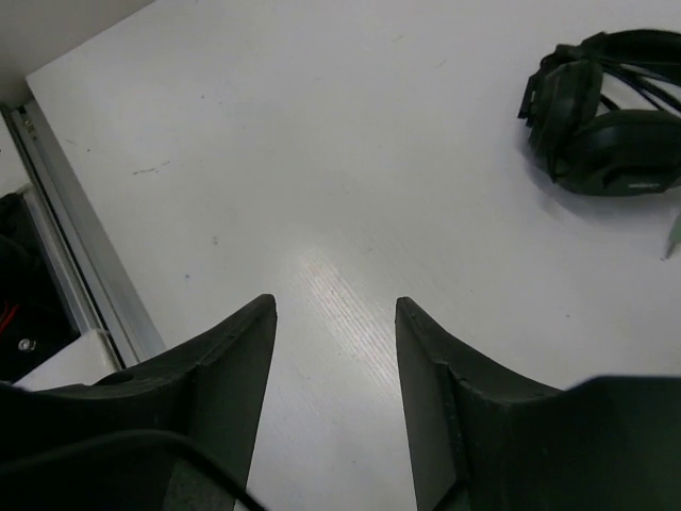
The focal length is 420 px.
From where the picture was taken, the surface at 275,144 is about 42.5 centimetres away.
The distance from the camera to the surface at 554,381 is 29.3 centimetres.
Measured point to point, the surface at 275,144 and the surface at 568,141 are 26.7 centimetres apart.
The direct distance between the surface at 322,34 and the surface at 202,167 works out to 21.6 centimetres.
